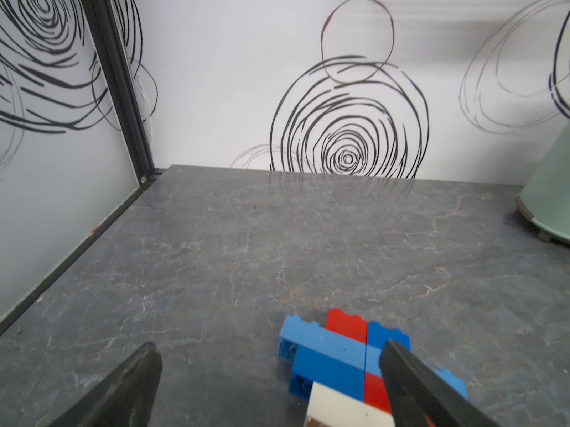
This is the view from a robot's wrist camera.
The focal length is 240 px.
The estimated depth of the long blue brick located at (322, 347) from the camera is 174 mm.
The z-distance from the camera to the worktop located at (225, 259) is 280 mm.
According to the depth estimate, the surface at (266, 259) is 281 mm from the camera.
